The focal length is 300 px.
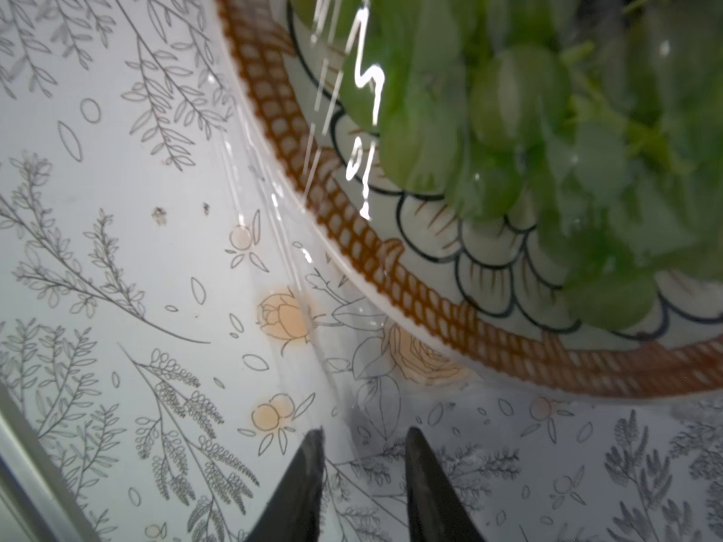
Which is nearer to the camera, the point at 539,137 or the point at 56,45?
the point at 539,137

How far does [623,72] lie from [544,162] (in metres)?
0.021

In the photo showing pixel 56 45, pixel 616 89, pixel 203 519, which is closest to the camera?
pixel 616 89

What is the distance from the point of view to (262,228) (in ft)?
0.336

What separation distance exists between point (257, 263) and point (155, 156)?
0.045m

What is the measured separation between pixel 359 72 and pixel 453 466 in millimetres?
134

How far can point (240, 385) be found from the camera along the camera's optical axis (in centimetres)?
11.2

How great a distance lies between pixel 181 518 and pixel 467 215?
0.152 meters

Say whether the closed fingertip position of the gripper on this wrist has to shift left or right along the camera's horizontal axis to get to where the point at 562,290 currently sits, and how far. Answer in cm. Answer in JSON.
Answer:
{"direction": "right", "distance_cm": 5.4}

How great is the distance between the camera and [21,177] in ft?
0.313

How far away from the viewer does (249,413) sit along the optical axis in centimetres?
11.4

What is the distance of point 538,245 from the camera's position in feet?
0.273

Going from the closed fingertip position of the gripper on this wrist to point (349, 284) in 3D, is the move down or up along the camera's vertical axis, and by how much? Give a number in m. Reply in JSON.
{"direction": "up", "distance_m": 0.047}

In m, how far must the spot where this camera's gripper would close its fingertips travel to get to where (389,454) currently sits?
0.033

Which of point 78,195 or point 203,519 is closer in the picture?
point 78,195

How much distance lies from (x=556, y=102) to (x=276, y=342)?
102mm

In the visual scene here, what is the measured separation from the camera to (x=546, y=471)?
0.418 ft

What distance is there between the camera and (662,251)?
70mm

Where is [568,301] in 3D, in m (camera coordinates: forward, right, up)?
(0.082, 0.056, -0.008)

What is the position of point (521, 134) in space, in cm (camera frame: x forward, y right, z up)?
(6.5, 3.4, 2.7)

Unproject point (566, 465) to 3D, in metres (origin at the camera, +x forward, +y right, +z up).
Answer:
(0.128, 0.087, -0.077)

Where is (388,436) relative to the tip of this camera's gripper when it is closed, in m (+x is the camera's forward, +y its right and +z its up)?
(0.024, 0.011, -0.009)

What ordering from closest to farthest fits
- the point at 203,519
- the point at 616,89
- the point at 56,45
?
the point at 616,89 → the point at 56,45 → the point at 203,519

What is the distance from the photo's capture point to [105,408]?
11.1cm

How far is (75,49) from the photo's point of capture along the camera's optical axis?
0.296ft

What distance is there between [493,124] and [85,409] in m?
0.157

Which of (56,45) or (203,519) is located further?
(203,519)
